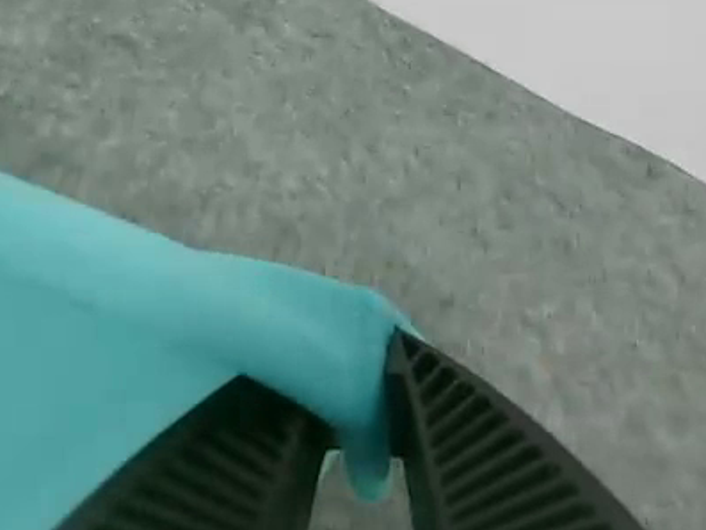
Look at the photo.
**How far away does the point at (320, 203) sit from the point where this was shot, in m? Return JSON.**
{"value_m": 0.341}

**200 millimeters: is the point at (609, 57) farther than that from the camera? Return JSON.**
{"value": true}

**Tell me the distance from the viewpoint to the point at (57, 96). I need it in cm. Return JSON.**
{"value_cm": 30.5}

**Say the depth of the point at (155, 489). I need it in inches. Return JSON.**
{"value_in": 3.7}

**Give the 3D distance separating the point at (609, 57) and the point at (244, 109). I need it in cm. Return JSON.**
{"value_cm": 20.2}

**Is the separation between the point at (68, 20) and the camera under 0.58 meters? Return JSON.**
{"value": true}

